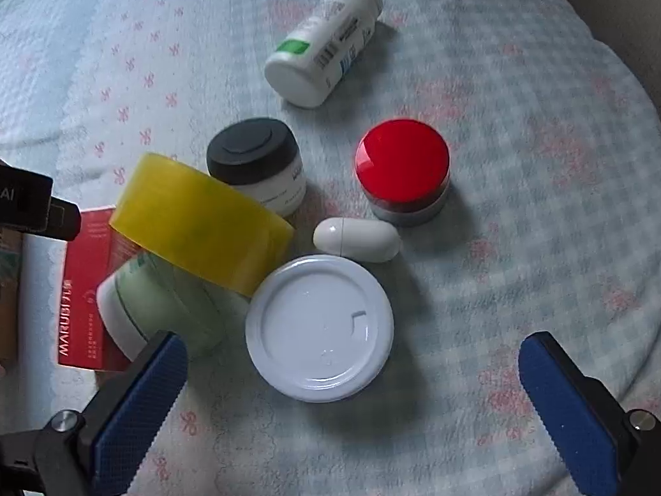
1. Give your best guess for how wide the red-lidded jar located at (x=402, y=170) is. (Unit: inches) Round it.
2
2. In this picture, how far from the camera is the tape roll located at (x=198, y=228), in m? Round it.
0.16
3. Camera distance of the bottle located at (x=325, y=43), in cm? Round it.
24
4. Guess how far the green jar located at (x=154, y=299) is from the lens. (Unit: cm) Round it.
18
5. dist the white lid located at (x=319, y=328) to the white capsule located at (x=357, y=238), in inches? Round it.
2
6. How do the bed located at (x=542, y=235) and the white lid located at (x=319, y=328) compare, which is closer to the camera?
white lid
